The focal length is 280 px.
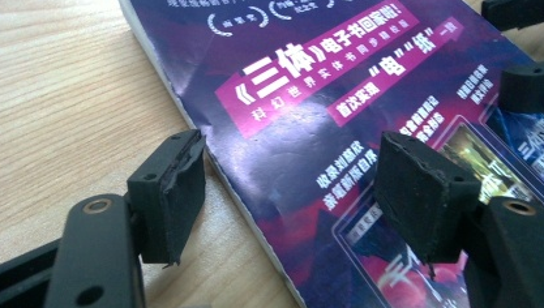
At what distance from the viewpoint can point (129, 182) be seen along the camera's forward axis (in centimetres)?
6.5

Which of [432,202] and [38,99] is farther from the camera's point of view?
[38,99]

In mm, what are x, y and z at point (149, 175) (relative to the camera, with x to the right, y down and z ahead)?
(-29, 5, 67)

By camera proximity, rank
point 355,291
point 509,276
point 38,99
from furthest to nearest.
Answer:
point 38,99 → point 355,291 → point 509,276

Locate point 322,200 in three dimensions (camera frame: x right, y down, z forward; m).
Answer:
(0.018, 0.016, 0.099)

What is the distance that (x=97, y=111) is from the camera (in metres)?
0.111

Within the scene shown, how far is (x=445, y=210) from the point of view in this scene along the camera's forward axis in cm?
6.6

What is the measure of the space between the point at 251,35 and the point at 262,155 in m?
0.059

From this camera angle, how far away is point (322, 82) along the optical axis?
4.86 inches

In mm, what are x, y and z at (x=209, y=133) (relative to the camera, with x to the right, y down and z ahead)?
(-22, -7, 100)

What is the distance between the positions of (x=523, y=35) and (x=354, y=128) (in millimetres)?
163

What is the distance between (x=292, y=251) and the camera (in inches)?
3.47

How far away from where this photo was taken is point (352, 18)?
14.9cm

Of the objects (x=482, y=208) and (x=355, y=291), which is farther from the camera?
(x=355, y=291)

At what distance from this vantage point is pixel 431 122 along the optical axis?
0.414 feet

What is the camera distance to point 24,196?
0.309ft

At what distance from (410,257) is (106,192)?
0.108 metres

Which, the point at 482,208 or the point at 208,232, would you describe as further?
the point at 208,232

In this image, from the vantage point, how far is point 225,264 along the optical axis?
0.095 m

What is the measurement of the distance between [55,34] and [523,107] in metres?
0.212

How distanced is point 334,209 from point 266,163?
29 mm

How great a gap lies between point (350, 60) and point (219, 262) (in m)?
0.106

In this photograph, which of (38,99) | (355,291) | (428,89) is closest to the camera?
(355,291)
